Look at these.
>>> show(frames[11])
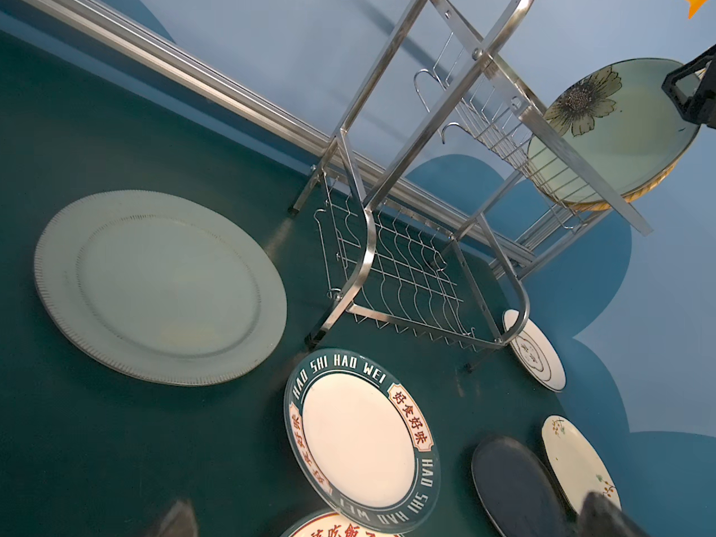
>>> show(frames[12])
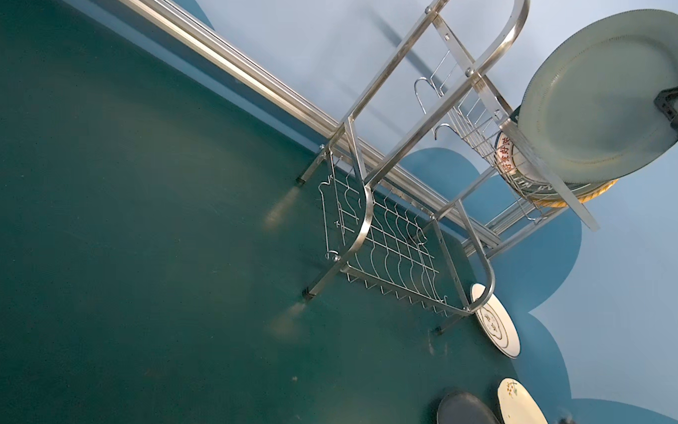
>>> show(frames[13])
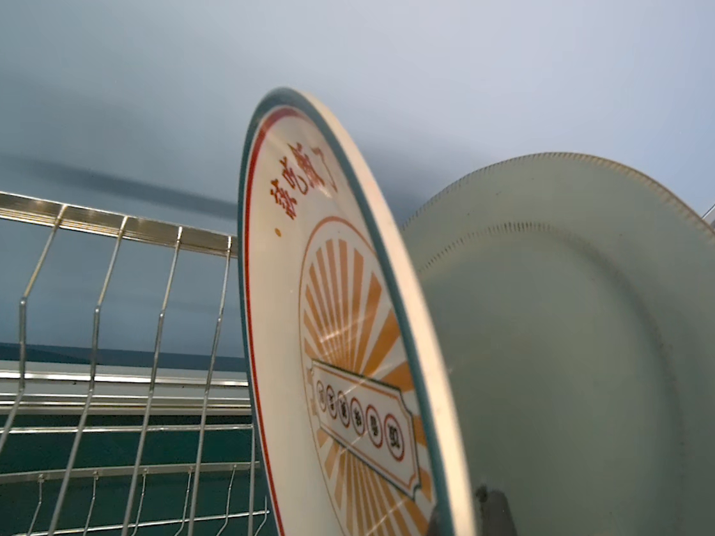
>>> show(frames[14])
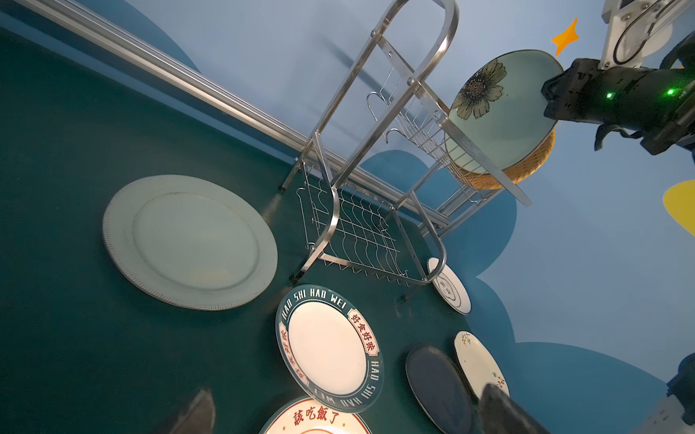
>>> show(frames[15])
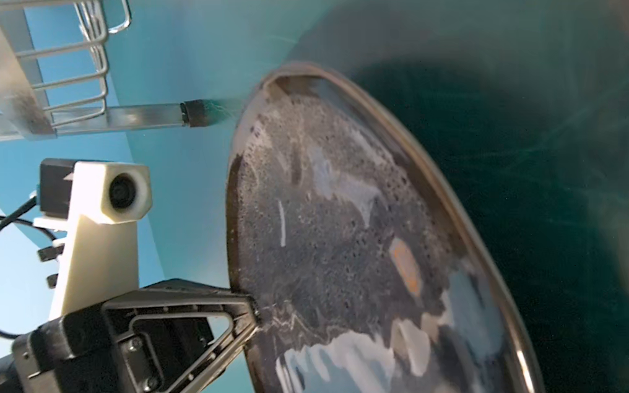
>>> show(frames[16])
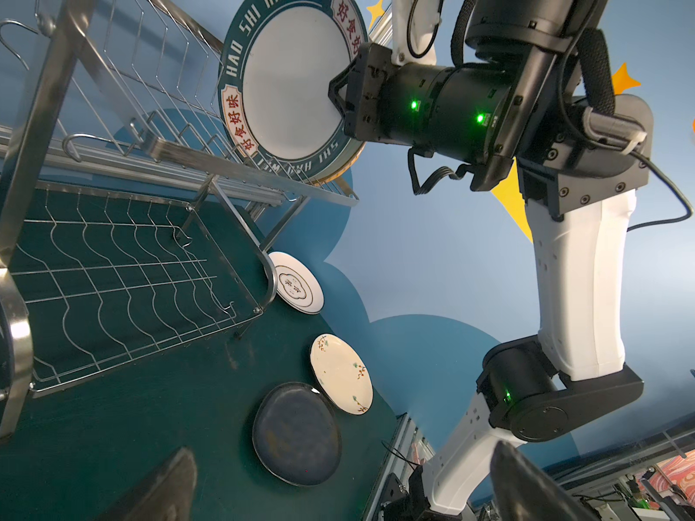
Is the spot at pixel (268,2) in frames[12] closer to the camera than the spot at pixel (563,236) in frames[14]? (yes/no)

Yes.

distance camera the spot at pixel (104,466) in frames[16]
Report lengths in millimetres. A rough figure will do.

Approximately 285 millimetres.

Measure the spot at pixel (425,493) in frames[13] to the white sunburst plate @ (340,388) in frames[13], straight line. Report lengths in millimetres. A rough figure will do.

Approximately 58 millimetres.

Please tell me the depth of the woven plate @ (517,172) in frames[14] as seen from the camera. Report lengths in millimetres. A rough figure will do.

Approximately 463 millimetres.

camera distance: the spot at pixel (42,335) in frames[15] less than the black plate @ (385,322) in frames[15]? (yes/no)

No.

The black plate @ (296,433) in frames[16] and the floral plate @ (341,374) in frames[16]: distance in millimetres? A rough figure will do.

Approximately 216 millimetres.

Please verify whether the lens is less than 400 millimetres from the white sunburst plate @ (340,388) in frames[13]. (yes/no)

Yes.

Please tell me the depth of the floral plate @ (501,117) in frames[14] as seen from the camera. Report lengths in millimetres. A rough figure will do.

Approximately 492 millimetres.

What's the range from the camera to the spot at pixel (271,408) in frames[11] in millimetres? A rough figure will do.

Approximately 379 millimetres.

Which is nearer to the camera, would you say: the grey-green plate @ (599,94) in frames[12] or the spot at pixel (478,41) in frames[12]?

The grey-green plate @ (599,94) in frames[12].

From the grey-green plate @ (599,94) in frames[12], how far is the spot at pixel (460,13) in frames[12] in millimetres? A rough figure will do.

Approximately 269 millimetres.

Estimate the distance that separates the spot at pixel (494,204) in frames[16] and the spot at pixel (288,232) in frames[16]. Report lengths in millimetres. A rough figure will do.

Approximately 561 millimetres.

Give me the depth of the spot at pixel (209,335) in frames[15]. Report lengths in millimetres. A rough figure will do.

Approximately 233 millimetres.

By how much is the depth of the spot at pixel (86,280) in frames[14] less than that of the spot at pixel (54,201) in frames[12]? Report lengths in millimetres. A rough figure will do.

77 millimetres.

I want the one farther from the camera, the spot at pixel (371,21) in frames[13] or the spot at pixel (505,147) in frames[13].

The spot at pixel (505,147) in frames[13].

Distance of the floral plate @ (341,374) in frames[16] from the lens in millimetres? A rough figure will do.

Approximately 678 millimetres.

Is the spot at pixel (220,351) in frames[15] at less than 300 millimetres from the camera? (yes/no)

Yes.

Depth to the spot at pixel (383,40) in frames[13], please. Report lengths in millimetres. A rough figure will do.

Approximately 299 millimetres.

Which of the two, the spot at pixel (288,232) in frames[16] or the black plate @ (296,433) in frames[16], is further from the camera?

The spot at pixel (288,232) in frames[16].

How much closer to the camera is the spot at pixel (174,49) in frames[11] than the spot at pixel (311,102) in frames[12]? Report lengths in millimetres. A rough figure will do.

116 millimetres.

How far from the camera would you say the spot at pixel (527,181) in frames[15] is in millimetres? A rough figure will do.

Approximately 75 millimetres.

